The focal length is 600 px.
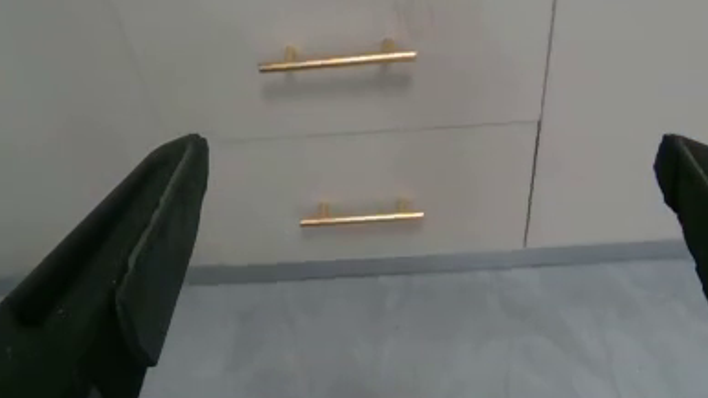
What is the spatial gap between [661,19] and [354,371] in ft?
1.895

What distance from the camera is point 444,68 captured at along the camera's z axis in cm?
59.6

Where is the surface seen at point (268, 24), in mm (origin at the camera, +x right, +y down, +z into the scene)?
(-80, -166, 564)

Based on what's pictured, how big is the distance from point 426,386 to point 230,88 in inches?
18.18

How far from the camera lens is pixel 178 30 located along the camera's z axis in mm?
572

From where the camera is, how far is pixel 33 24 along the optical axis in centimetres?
57.5

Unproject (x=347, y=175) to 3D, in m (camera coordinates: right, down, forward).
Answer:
(-0.007, -0.029, 0.712)

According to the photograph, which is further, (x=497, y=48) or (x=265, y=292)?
(x=265, y=292)

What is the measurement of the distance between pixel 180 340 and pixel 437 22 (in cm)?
61.9

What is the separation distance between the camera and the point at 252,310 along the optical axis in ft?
3.031

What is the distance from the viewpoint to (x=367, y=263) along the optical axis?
0.898 metres

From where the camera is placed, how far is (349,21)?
0.558 meters

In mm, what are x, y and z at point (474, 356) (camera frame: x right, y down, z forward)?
(163, 213, 810)

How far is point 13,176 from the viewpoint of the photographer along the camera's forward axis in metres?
0.737

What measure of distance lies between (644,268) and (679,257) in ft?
0.188

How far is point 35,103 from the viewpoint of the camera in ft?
2.124

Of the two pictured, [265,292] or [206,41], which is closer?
[206,41]

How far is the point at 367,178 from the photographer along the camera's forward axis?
71.4 cm

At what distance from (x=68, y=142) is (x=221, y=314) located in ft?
1.182

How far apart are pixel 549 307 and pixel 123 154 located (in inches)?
23.28

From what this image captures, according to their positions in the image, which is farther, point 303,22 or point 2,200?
point 2,200
